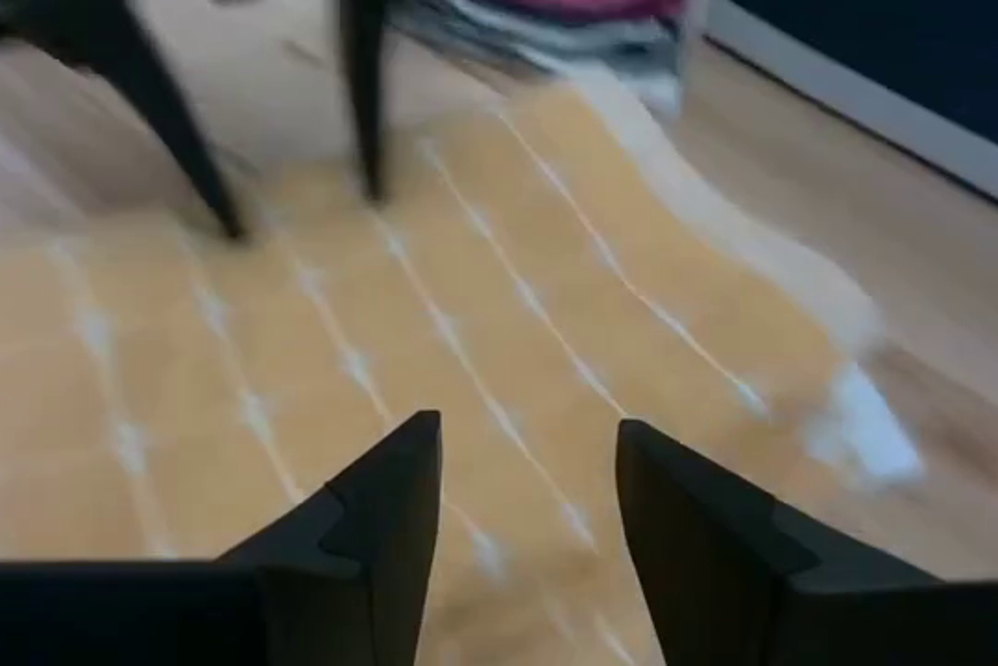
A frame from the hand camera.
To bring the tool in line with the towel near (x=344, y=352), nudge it left.
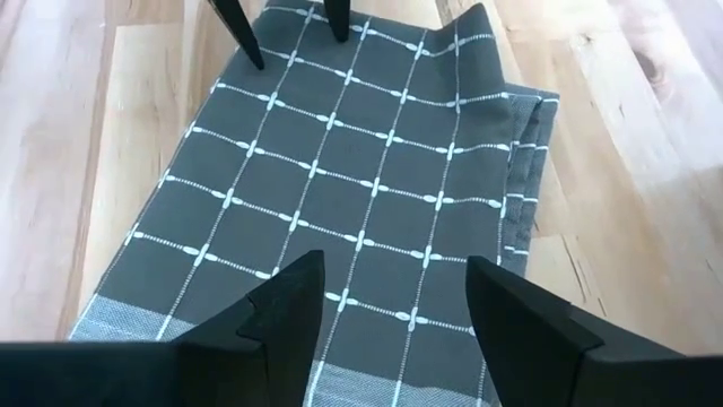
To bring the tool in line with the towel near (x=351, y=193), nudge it left.
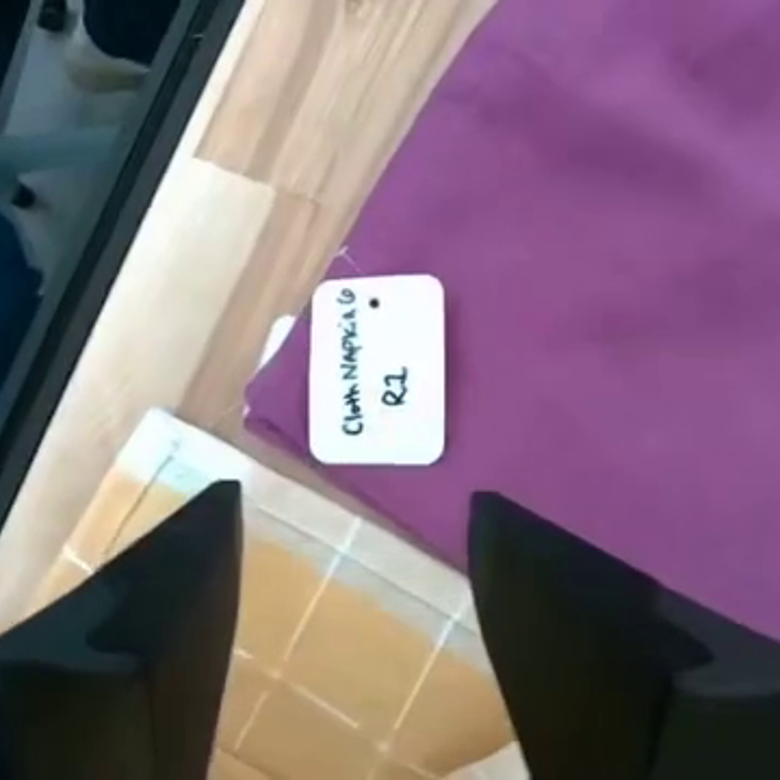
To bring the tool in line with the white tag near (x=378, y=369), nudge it right.
